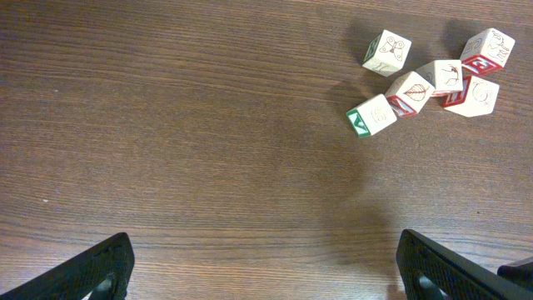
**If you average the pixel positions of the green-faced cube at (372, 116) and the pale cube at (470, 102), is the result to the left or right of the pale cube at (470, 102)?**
left

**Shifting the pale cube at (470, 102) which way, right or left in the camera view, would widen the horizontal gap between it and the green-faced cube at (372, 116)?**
right

